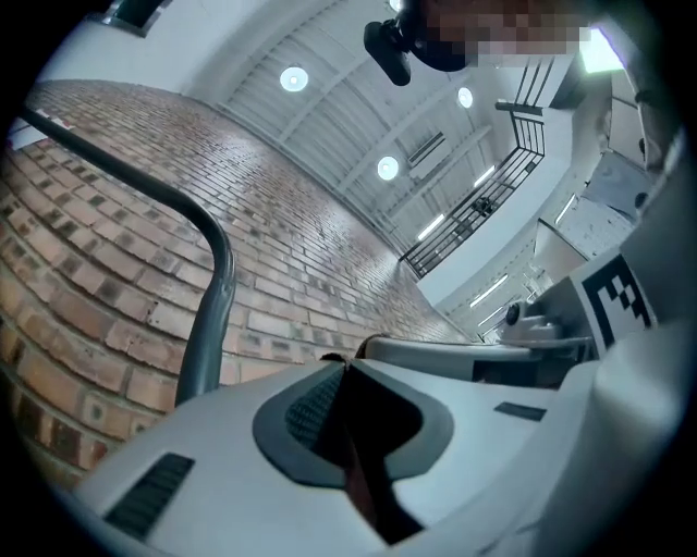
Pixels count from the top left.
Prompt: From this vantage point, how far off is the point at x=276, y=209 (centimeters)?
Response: ~83.9 centimeters

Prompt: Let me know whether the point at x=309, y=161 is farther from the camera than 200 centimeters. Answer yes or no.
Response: yes

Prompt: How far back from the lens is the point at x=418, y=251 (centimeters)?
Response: ~374.2 centimeters

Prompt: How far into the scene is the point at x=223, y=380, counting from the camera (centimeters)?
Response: ~21.9 centimeters

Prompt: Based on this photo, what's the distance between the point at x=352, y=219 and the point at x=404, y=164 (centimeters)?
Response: ~310.8 centimeters

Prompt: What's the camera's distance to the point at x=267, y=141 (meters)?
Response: ~2.698 meters

